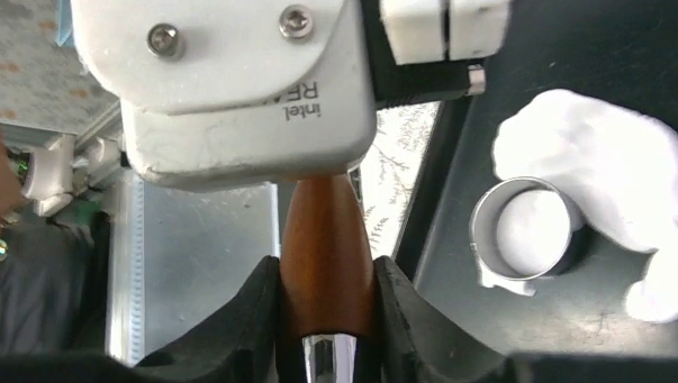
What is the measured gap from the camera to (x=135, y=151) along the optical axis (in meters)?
0.075

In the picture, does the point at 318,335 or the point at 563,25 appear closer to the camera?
the point at 318,335

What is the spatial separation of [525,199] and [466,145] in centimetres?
7.1

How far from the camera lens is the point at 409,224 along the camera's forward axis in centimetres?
41.2

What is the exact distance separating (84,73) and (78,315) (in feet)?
4.855

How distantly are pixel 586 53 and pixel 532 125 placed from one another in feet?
0.200

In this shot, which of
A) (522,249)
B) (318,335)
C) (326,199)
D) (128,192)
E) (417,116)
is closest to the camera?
(318,335)

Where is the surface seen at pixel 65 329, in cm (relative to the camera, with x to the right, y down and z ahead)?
(-56.6, 28.7, 98.4)

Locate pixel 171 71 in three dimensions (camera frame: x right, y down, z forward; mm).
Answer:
(-25, -18, 73)

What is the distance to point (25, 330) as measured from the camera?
3.082 feet

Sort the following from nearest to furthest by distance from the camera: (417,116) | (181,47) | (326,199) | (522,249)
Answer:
(181,47), (326,199), (522,249), (417,116)

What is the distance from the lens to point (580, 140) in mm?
338

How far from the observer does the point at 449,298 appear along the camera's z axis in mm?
397

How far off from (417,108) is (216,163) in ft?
1.278

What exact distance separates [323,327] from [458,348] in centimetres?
3.7

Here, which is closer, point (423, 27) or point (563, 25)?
point (423, 27)

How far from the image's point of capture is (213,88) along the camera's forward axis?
0.239 feet

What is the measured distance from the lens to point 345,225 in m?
0.134

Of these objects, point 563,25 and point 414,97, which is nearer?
point 414,97

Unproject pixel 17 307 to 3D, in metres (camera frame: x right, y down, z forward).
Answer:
(-0.639, 0.230, 0.941)

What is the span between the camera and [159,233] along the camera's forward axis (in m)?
0.749

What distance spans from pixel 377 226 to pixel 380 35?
387 mm

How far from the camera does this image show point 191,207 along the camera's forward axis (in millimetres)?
691
